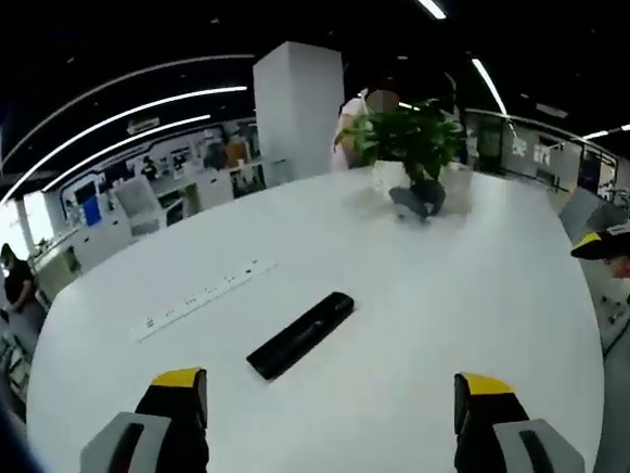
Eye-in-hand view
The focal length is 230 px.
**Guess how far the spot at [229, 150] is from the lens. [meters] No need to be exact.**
2.5 metres

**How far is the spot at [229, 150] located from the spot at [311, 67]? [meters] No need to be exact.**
1.5 metres

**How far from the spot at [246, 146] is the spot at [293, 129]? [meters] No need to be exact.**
0.7 metres

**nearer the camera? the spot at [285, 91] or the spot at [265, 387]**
the spot at [265, 387]

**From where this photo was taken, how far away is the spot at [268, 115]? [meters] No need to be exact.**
2.8 metres

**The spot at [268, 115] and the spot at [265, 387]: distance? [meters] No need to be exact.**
3.3 metres

